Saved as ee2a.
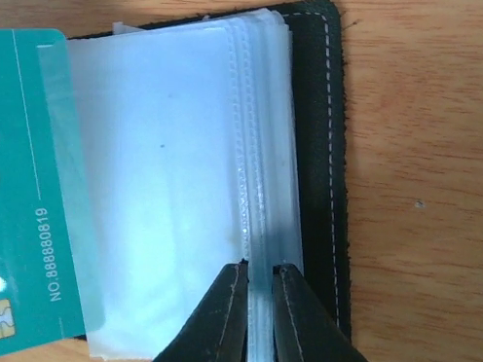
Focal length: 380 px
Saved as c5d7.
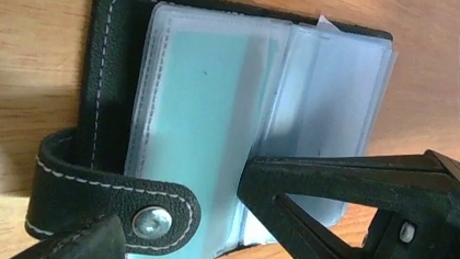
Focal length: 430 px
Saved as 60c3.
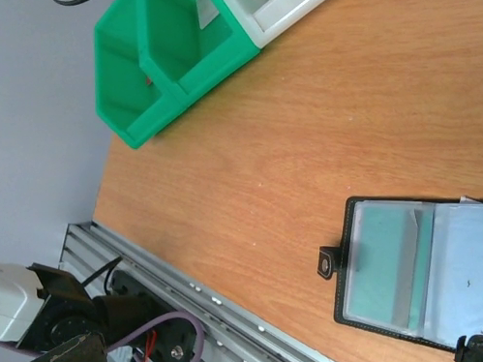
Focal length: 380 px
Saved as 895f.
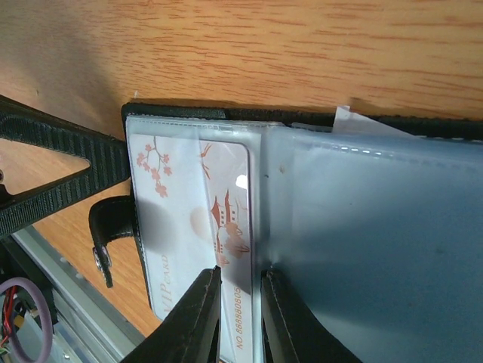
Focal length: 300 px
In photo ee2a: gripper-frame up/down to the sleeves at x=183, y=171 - 0.023 m up
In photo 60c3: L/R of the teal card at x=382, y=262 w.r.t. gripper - right
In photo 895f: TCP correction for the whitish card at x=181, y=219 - 0.022 m to the left / 0.012 m up
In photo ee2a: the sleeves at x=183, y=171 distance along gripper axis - 0.017 m
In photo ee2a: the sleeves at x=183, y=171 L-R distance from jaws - 0.020 m to the left
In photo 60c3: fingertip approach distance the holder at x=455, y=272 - 0.140 m
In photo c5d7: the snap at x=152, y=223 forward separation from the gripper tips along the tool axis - 0.011 m
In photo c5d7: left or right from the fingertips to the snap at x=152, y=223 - left
